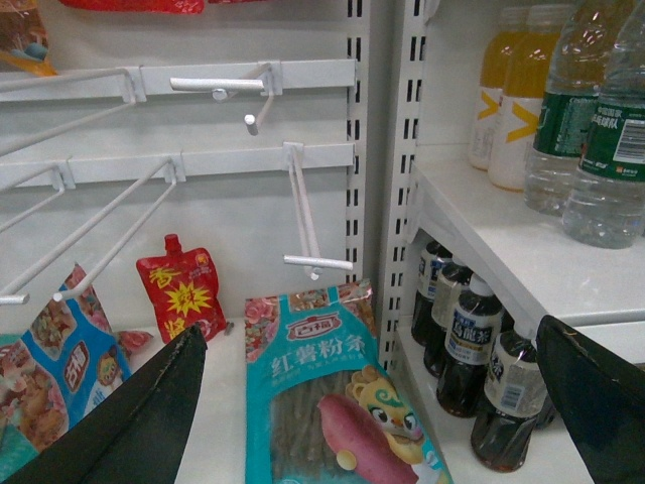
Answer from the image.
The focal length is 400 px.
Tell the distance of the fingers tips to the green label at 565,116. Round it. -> 0.36 meters
